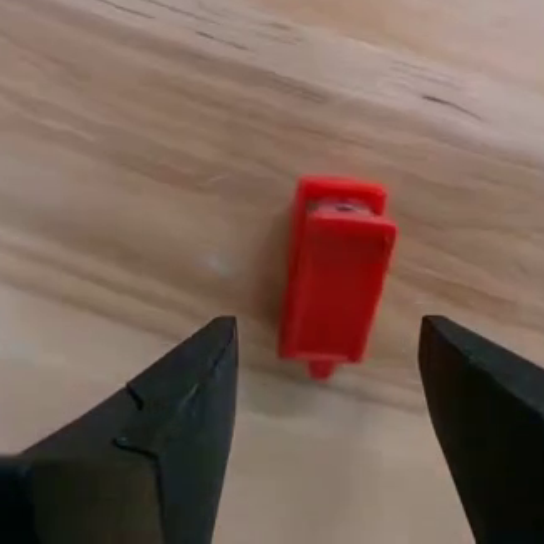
What move do the gripper fingers need, in their own frame, to reach the small red stapler? Round it. Reply in plain English. -> Expressed in the hand's own frame, the displacement to the small red stapler is 0 cm left, 1 cm up and 1 cm forward.
